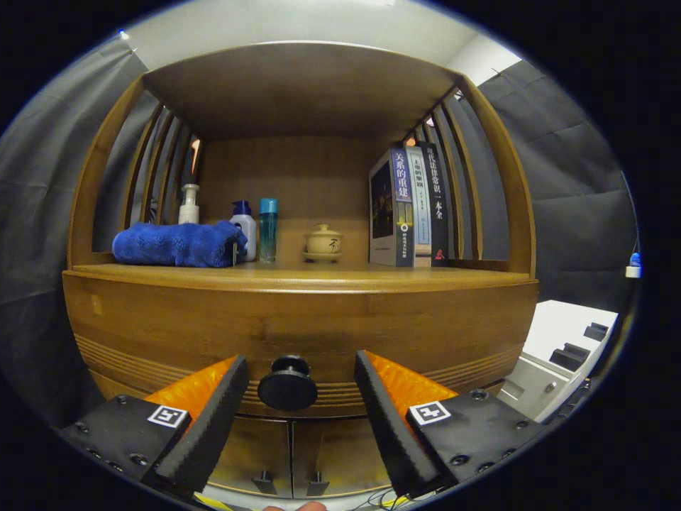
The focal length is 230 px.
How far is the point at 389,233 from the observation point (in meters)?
0.41

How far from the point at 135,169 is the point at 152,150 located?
7.8 centimetres

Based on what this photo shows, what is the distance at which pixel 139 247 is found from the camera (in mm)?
206

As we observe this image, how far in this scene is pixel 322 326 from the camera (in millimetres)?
169

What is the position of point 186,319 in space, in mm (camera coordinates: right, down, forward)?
(-126, 62, 152)

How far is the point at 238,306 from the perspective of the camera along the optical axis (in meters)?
0.16

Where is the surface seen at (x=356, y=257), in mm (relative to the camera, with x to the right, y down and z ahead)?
(38, 5, 546)

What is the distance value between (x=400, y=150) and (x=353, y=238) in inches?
10.38

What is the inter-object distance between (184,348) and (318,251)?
336mm

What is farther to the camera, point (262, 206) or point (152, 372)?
point (262, 206)

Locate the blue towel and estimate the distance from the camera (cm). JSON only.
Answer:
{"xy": [176, 244], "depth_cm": 22.3}

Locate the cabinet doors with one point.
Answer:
(291, 454)

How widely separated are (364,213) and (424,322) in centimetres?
41.0

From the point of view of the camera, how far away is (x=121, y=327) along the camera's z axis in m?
0.14

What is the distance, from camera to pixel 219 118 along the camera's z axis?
39.1 centimetres

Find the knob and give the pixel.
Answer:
[287, 387]

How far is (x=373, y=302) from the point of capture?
0.573 ft

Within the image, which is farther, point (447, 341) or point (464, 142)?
point (464, 142)

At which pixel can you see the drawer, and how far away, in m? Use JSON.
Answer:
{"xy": [296, 334], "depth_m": 0.166}

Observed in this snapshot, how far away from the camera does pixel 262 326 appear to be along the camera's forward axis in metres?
0.16

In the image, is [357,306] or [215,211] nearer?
[357,306]
